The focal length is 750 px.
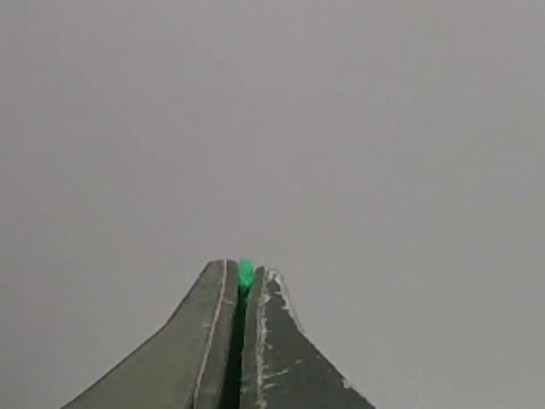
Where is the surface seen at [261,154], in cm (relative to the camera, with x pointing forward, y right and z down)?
(64.0, -0.9, -4.3)

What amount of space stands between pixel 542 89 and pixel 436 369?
27.5 centimetres

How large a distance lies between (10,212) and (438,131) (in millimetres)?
385

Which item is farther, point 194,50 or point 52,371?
point 52,371

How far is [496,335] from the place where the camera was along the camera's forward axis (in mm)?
682

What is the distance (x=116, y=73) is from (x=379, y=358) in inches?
13.76

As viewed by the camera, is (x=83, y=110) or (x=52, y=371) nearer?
(x=83, y=110)

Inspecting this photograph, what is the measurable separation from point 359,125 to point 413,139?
0.05m

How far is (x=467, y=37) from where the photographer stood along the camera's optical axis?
0.59 m

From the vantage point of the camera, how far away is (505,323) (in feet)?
2.22

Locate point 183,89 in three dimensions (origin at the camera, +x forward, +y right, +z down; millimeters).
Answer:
(624, -75, -97)

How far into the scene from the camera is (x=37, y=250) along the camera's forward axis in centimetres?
69.1

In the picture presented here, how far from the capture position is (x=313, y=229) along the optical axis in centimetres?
66.1

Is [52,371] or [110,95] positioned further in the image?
[52,371]

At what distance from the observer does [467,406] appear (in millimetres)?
712

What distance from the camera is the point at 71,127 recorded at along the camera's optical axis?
0.65 m

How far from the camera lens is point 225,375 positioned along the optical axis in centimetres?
9.5

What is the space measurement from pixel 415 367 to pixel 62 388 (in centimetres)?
34.1

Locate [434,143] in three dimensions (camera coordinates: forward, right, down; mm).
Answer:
(622, 136, -52)

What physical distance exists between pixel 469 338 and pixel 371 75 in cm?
26.0

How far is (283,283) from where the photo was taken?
68.3 centimetres
